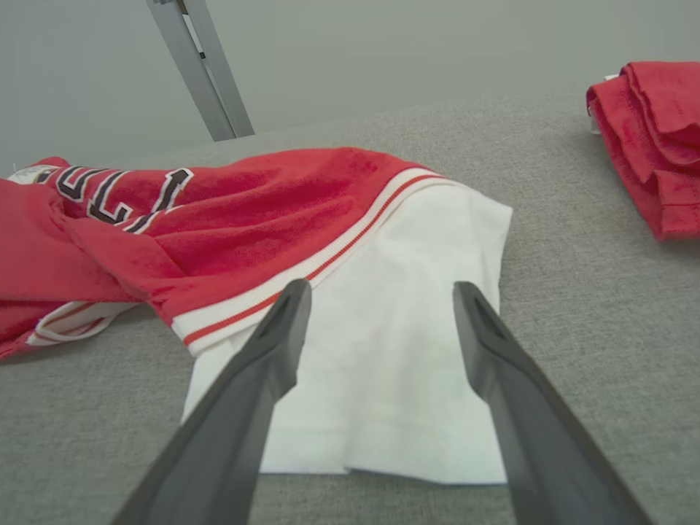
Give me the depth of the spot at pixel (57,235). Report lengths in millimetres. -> 172
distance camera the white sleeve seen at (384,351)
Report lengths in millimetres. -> 123
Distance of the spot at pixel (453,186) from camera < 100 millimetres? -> no
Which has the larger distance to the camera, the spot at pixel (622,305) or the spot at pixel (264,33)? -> spot at pixel (264,33)
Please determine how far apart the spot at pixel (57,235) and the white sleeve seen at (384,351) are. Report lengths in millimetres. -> 163
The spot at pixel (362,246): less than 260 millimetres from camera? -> yes
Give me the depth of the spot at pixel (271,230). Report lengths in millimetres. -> 166
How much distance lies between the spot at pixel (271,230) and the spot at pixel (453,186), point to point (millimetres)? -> 83
